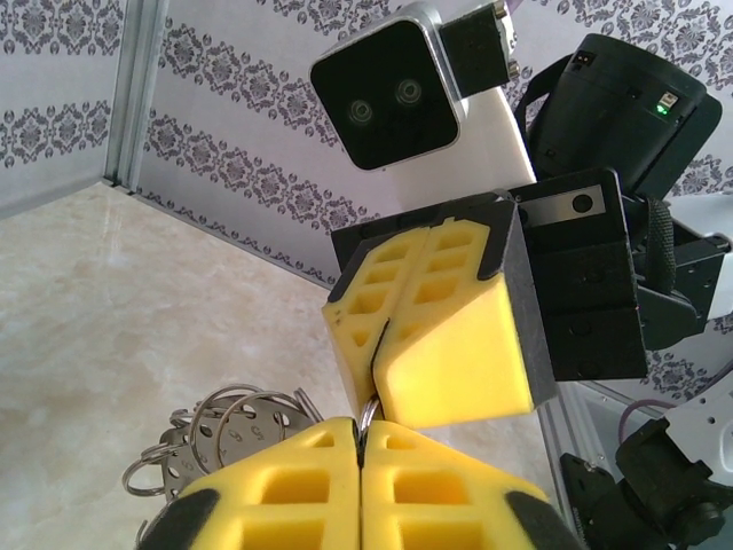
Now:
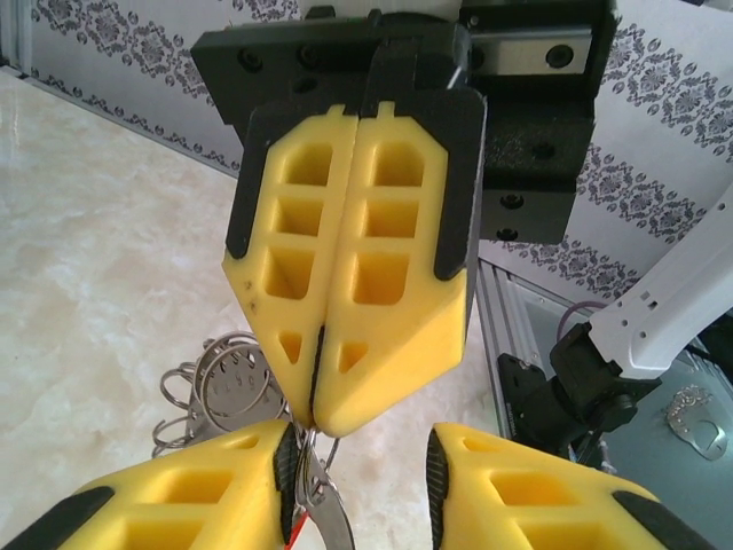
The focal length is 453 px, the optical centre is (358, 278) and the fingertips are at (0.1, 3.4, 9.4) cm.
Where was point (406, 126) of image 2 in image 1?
[461, 223]
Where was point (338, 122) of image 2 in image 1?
[416, 232]
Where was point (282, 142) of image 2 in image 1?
[378, 247]
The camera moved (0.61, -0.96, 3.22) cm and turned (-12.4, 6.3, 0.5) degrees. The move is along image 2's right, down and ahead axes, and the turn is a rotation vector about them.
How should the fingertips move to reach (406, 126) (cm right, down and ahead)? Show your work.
Match in image 1: (461, 223)
Lens distortion: small
With the camera's turn undone = (461, 223) rotated by (12.4, -6.3, -0.5) degrees = (412, 120)
Disparity in x = 412 - 406 = 6 px, too small to triangulate
Depth by eye ≈ 9.0 cm
Right of the camera = (x - centre x) * depth / focal length = (406 - 358) * 9.0 / 453 = 1.0 cm
Down from the camera = (y - centre y) * depth / focal length = (126 - 278) * 9.0 / 453 = -3.0 cm
From the fingertips = (right, down, depth) - fingertips = (1.0, -3.0, 9.0) - (0.1, 3.4, 9.4) = (0.9, -6.4, -0.4) cm
Between the fingers? no
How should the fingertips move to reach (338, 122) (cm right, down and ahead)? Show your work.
Match in image 1: (416, 232)
Lens distortion: small
With the camera's turn undone = (416, 232) rotated by (12.4, -6.3, -0.5) degrees = (366, 129)
Disparity in x = 366 - 338 = 28 px
Pixels from centre = 366 - 358 = 8 px
Depth = (focal length * move right - pixels from centre * move ahead) / disparity = (453 * 0.61 - 8 * 3.22) / 28 = (276.33 - 25.76) / 28 = 250.57 / 28 = 8.9 cm
Right of the camera = (x - centre x) * depth / focal length = (338 - 358) * 8.9 / 453 = -0.4 cm
Down from the camera = (y - centre y) * depth / focal length = (122 - 278) * 8.9 / 453 = -3.1 cm
From the fingertips = (right, down, depth) - fingertips = (-0.4, -3.1, 8.9) - (0.1, 3.4, 9.4) = (-0.5, -6.5, -0.5) cm
Between the fingers? no
